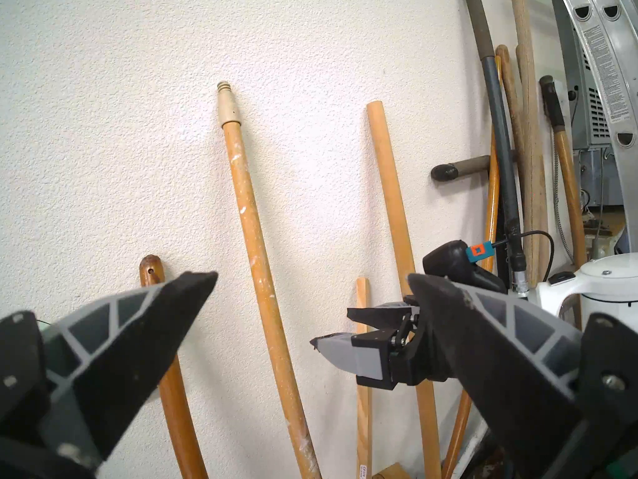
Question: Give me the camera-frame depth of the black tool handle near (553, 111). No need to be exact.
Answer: 776 millimeters

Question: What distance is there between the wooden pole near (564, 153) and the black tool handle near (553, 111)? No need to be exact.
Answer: 129 millimeters

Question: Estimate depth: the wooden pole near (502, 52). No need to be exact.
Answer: 707 millimeters

